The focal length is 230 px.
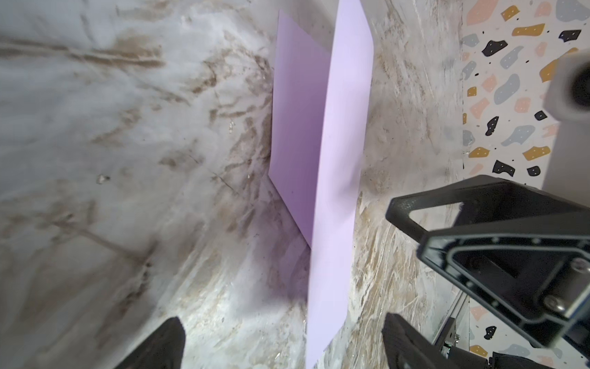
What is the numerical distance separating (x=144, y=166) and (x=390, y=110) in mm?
263

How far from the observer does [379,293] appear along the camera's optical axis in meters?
0.256

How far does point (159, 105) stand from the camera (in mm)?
103

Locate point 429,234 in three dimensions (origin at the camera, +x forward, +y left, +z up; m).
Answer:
(0.121, -0.068, -0.024)

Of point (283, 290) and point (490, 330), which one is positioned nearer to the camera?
point (283, 290)

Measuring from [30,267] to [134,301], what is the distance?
3.5 centimetres

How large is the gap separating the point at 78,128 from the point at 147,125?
2.3 cm

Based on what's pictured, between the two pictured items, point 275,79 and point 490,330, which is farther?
point 490,330

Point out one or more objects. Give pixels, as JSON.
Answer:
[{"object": "sheet", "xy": [337, 160]}]

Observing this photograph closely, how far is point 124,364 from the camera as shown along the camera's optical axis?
6.4 cm

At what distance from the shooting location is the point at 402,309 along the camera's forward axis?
0.992 ft

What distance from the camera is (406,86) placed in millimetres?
319

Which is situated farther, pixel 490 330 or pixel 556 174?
pixel 490 330

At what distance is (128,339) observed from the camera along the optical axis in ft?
0.297

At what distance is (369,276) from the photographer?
0.241 meters

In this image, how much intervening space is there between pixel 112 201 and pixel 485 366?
54.1 cm

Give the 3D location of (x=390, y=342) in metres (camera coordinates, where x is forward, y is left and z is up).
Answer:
(0.086, -0.036, -0.056)

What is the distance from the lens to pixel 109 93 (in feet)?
0.297
